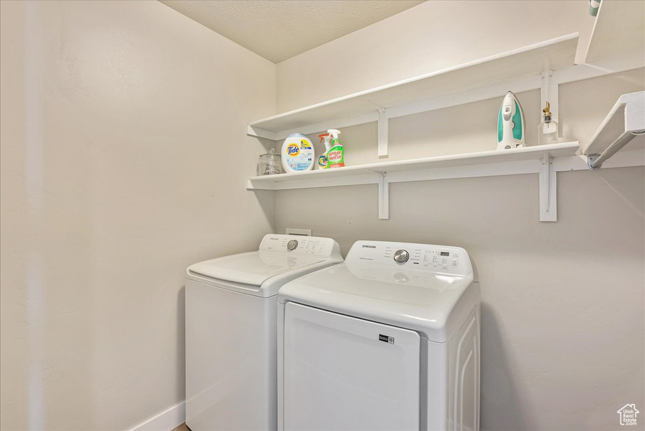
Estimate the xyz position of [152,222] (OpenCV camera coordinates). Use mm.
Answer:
(-917, 39, 1559)

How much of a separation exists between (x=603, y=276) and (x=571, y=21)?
3.64 feet

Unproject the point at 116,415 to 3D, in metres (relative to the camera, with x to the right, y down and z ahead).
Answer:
(-1.01, 0.98, 1.42)

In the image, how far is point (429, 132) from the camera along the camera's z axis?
5.34ft

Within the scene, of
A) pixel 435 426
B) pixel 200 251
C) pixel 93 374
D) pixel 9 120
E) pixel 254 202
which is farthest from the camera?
pixel 254 202

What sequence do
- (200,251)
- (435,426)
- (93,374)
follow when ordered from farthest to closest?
(200,251) > (93,374) > (435,426)

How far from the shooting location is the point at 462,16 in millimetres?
1515

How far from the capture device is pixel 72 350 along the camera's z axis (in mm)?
1295

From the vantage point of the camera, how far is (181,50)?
5.55 ft

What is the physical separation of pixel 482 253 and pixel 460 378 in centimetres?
69

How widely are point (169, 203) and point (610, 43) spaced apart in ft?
6.91

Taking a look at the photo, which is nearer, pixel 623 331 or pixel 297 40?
pixel 623 331

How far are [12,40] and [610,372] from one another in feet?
9.08

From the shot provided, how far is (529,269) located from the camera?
1.35m

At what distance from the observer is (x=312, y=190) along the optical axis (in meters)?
2.10

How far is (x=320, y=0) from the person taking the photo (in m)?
1.62

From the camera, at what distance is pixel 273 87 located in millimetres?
2309

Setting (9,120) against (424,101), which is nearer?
(9,120)

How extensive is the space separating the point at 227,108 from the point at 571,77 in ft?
6.05

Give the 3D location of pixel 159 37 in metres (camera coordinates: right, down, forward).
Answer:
(-0.90, -0.98, 1.60)

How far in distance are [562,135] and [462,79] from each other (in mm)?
504

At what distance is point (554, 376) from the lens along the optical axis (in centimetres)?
130

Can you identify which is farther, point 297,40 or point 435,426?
point 297,40
